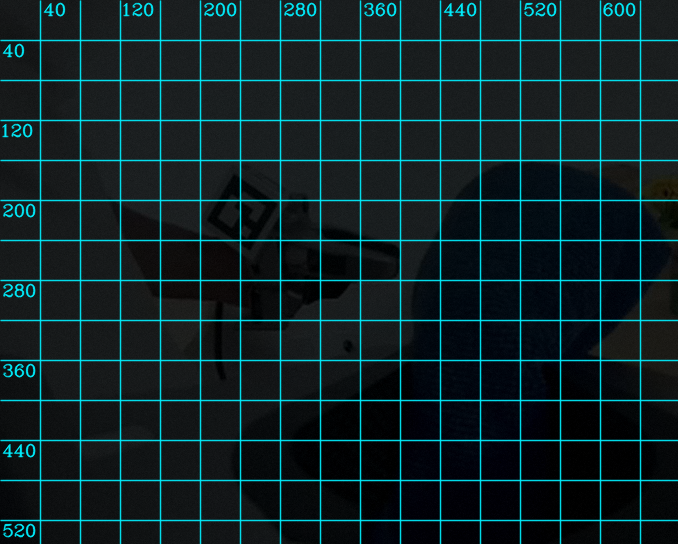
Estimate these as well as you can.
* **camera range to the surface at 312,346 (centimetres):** 134.0
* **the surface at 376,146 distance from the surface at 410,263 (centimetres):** 42.1
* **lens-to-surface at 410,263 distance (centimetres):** 112.8
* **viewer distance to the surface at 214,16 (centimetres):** 98.4
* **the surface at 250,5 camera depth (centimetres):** 93.2
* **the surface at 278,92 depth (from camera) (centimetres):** 102.5
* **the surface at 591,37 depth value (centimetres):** 62.7
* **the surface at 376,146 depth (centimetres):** 100.0
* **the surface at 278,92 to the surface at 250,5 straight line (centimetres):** 33.3
